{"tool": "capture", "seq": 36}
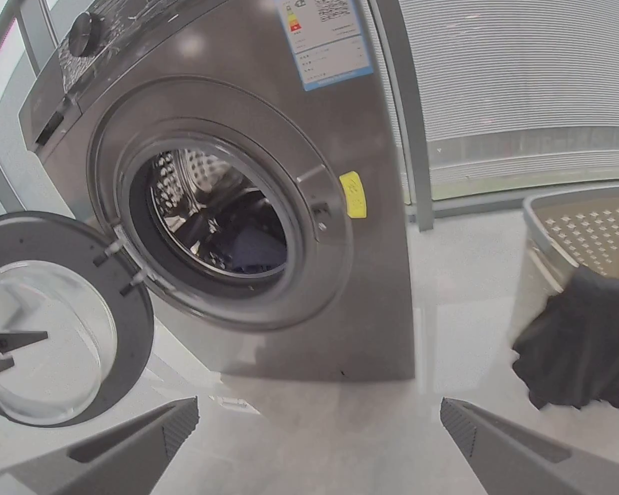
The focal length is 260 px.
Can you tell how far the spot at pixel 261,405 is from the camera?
about 0.602 meters
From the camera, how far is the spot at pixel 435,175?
about 0.999 meters
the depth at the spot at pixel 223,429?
about 0.566 meters
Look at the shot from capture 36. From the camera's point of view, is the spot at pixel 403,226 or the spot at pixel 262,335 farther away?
the spot at pixel 262,335
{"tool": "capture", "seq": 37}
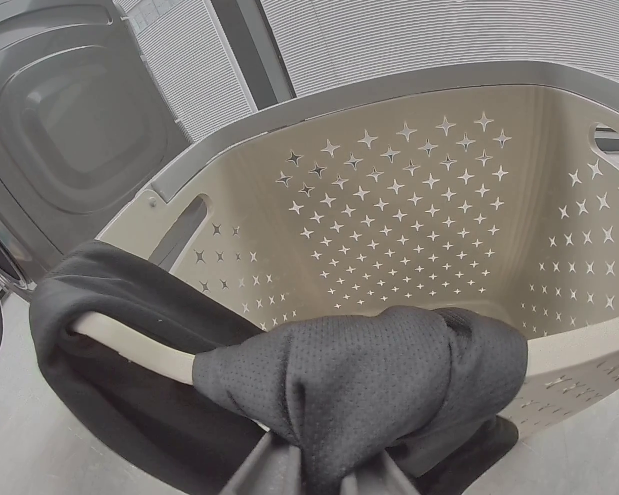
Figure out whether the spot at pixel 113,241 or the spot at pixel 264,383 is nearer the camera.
the spot at pixel 264,383
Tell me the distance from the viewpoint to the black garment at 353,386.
about 0.068 meters
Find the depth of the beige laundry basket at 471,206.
about 0.275 meters
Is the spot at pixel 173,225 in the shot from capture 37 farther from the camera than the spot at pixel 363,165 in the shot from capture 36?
no
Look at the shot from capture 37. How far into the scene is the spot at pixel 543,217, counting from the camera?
about 0.228 meters
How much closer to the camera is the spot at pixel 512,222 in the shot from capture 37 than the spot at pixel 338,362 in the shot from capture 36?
0.250 meters
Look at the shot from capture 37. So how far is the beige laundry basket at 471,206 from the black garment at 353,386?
about 0.286 meters
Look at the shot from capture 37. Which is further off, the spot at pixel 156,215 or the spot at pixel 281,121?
the spot at pixel 281,121
